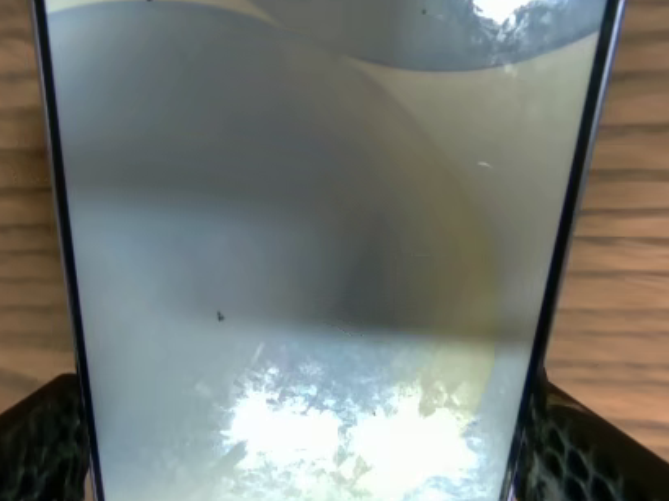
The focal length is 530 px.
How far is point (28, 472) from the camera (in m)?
0.072
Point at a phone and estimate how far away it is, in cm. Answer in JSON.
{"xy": [323, 80], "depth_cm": 6.9}
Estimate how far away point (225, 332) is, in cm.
8.1
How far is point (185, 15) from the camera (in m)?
0.067
